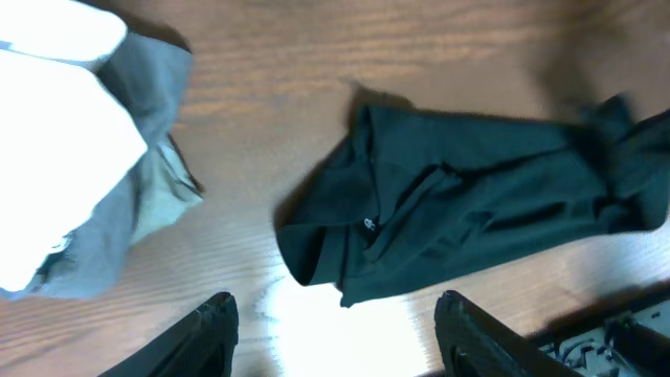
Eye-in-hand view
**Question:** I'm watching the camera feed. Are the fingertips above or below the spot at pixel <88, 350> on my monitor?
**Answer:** Above.

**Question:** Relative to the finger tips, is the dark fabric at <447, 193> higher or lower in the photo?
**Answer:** Higher.

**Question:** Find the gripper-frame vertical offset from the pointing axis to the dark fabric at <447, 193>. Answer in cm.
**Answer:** Down 9.8 cm.

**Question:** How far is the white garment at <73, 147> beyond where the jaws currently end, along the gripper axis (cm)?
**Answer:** 14.3 cm.

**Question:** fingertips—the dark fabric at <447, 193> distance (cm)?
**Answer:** 31.0 cm.

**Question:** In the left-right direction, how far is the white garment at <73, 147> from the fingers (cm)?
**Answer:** Left 17.5 cm.

